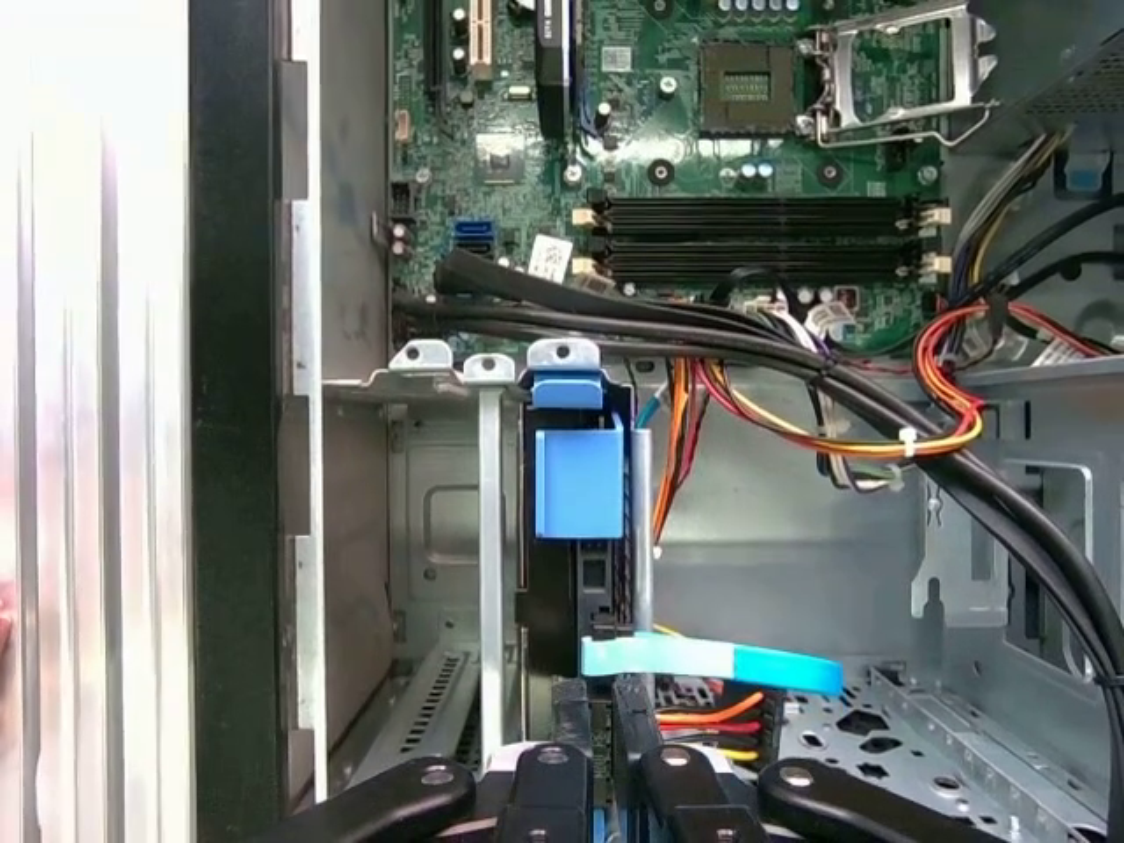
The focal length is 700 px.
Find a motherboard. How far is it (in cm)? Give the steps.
Position in the image: (619, 141)
Endpoints: (391, 167), (939, 175)
Span in pixels = sqrt((939 - 391)**2 + (175 - 167)**2) = 548 px
Physical span ~ 24.3 cm
Distance = focal length * physical span / span in pixels = 700 * 24.3 / 548 = 31.0 cm
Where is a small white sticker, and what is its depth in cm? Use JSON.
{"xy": [552, 253], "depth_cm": 23.8}
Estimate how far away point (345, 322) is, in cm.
24.5
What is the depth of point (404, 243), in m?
0.30
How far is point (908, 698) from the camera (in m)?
0.30
